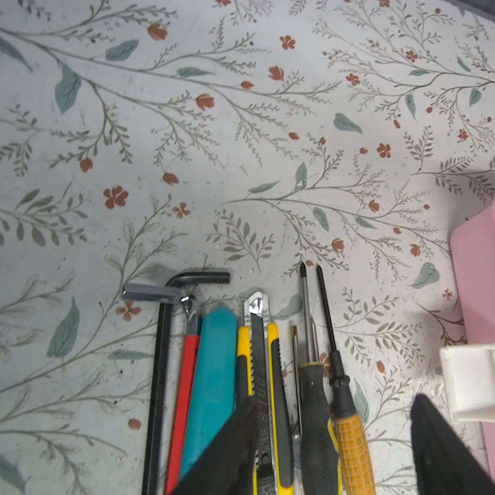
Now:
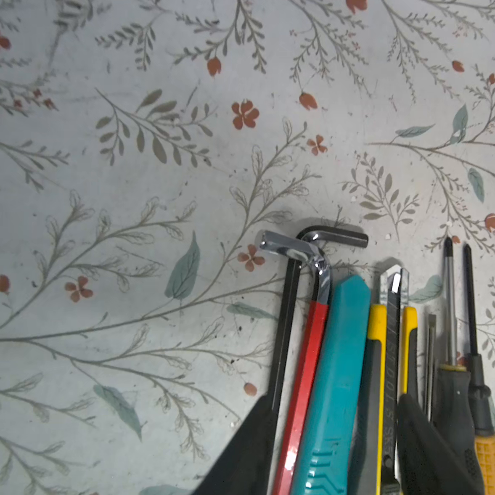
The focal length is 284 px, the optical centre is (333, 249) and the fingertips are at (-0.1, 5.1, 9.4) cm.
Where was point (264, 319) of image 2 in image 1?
[143, 359]
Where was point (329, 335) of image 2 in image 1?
[199, 360]
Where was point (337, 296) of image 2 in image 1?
[204, 327]
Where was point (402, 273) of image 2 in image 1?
[262, 297]
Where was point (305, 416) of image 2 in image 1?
[183, 435]
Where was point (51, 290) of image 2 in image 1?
out of view
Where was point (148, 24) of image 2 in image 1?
[25, 141]
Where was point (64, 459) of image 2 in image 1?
out of view
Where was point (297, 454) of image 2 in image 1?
[177, 471]
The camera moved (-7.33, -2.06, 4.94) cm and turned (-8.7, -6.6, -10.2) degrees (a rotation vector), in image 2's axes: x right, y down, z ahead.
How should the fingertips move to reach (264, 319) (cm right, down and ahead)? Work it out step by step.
Same point in image 1: (143, 359)
Lens distortion: small
Without the rotation = (143, 359) rotated by (8.7, 6.6, 10.2) degrees = (182, 278)
Parallax in x = 182 - 264 = -82 px
Pixels from centre = 182 - 333 = -151 px
Depth = (focal length · move right - pixels from centre · move ahead) / parallax = (284 · (-7.33) - (-151) · 4.94) / (-82) = (-2081.72 - (-745.94)) / (-82) = -1335.78 / (-82) = 16.3 cm
Right of the camera ≈ -3.9 cm
Down from the camera ≈ 3.7 cm
From the fingertips = (right, down, depth) - fingertips = (-3.9, 3.7, 16.3) - (-0.1, 5.1, 9.4) = (-3.8, -1.4, 6.9) cm
Between the fingers? no
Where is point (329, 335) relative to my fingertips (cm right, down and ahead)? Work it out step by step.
Same point in image 1: (199, 360)
Lens distortion: small
Without the rotation = (199, 360) rotated by (8.7, 6.6, 10.2) degrees = (229, 289)
Parallax in x = 229 - 329 = -100 px
Pixels from centre = 229 - 333 = -104 px
Depth = (focal length · move right - pixels from centre · move ahead) / parallax = (284 · (-7.33) - (-104) · 4.94) / (-100) = (-2081.72 - (-513.76)) / (-100) = -1567.96 / (-100) = 15.7 cm
Right of the camera ≈ -0.2 cm
Down from the camera ≈ 4.4 cm
From the fingertips = (right, down, depth) - fingertips = (-0.2, 4.4, 15.7) - (-0.1, 5.1, 9.4) = (-0.1, -0.7, 6.3) cm
Between the fingers? no
